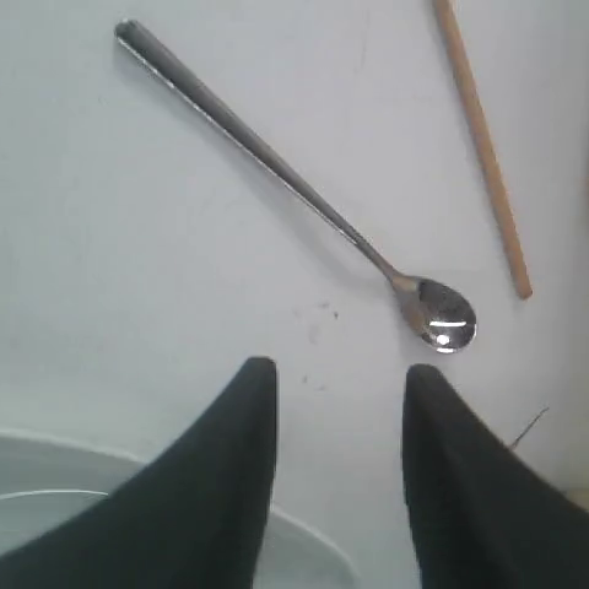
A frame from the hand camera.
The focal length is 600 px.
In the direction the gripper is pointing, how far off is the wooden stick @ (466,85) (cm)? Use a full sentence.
The fingertips would draw even with the wooden stick @ (466,85) after a forward move of 18.0cm.
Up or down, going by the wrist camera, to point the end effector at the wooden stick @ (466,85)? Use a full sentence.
In image space, the end effector points at the wooden stick @ (466,85) after moving up.
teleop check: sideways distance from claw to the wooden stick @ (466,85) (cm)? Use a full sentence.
The side offset from the fingertips to the wooden stick @ (466,85) works out to 5.4cm right.
